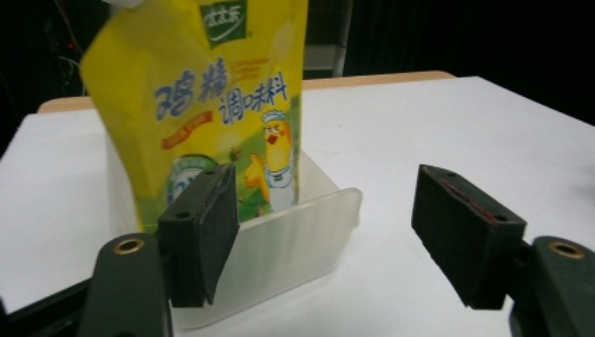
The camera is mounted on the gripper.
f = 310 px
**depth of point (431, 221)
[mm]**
93

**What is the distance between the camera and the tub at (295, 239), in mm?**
171

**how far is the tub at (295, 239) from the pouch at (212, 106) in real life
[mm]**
86

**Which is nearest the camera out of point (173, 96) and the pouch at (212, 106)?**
point (173, 96)

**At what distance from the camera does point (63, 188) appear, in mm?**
278

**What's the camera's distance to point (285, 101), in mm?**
209

